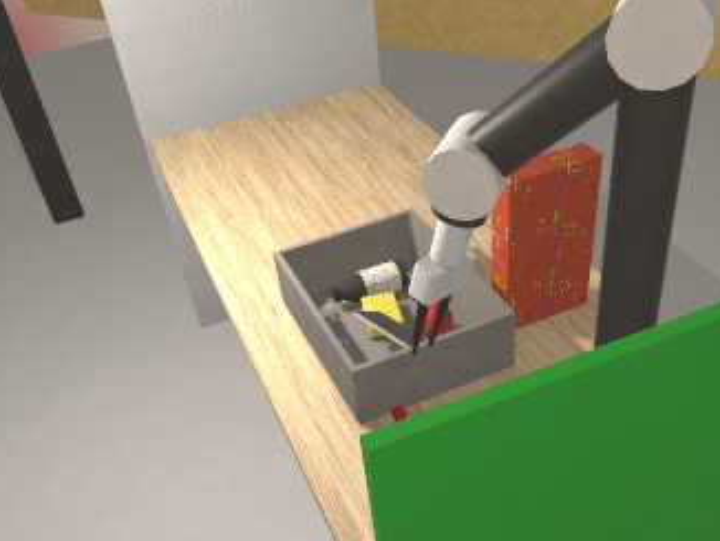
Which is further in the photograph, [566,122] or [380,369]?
[380,369]

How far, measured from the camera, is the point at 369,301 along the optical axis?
152.8cm

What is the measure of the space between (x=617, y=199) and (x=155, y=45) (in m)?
1.610

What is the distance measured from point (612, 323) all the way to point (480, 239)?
2.435 feet

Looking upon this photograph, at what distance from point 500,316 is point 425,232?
1.028 feet

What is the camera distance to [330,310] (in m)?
1.537

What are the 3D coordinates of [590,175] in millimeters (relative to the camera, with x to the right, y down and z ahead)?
(388, -158, 1347)

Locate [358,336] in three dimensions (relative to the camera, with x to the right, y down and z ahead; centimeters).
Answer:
(-0.2, 12.6, 149.5)

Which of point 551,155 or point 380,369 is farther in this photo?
point 551,155

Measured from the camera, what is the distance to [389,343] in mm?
1470

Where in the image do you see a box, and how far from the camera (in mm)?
(546, 232), 1375 mm

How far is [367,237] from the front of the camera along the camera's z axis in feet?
5.282

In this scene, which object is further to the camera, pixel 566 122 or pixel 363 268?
pixel 363 268

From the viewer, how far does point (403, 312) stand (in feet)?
5.062

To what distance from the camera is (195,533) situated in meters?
1.980

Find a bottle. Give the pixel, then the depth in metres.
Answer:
(372, 281), 1.550 metres

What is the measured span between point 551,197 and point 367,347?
0.423 metres

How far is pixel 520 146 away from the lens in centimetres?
94.1

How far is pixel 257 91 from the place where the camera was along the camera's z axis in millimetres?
2362
